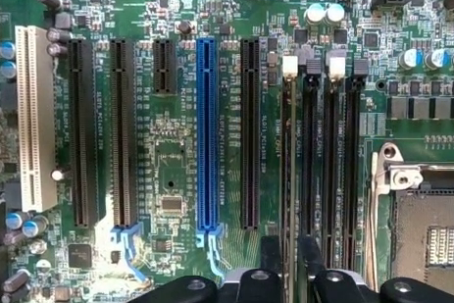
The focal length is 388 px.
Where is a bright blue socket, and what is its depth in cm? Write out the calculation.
Pixel: (207, 135)
Edge pixels: (207, 37), (207, 232)
Size in pixels = 232 - 37 = 195 px
True size: about 9.1 cm
Depth = focal length * true size / size in pixels = 388 * 9.1 / 195 = 18.1 cm
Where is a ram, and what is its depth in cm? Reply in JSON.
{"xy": [288, 165], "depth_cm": 18.7}
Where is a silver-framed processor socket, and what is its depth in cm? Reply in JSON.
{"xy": [445, 233], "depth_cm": 18.8}
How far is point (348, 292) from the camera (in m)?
0.103
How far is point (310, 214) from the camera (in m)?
0.188
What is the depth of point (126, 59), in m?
0.178
